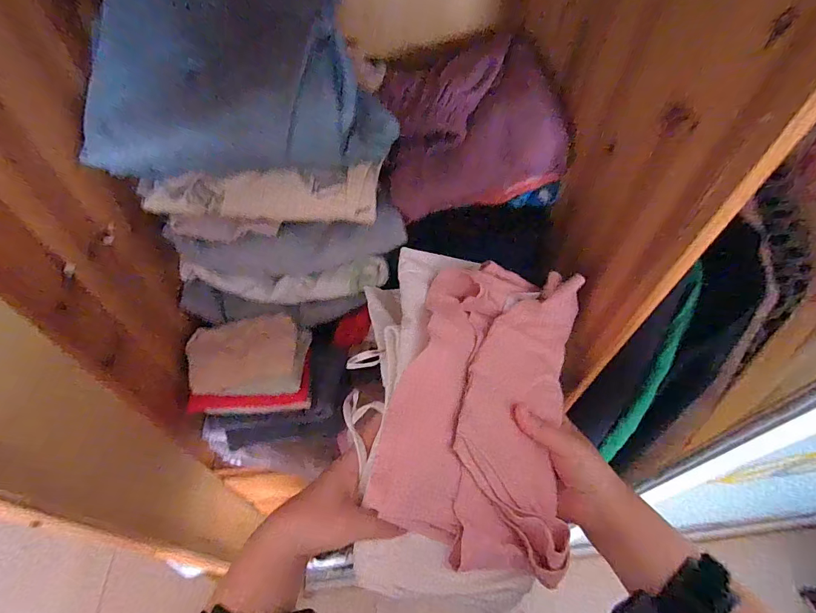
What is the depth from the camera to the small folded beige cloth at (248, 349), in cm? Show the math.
Edges: (185, 352), (311, 340)
Real size across the view ≈ 15.4 cm
Size in the image = √((311 - 185)² + (352 - 340)²) = 127 px
Focal length ≈ 400 px
Depth = focal length × real size / size in the image = 400 × 15.4 / 127 = 48.5 cm
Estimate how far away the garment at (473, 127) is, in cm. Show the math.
Edges: (383, 179), (566, 120)
Real size across the view ≈ 24.3 cm
Size in the image = √((566 - 383)² + (179 - 120)²) = 192 px
Depth = focal length × real size / size in the image = 400 × 24.3 / 192 = 50.6 cm
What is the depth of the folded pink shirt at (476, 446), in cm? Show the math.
Edges: (476, 269), (476, 571)
Real size across the view ≈ 26.8 cm
Size in the image = 571 - 269 = 302 px
Depth = focal length × real size / size in the image = 400 × 26.8 / 302 = 35.5 cm
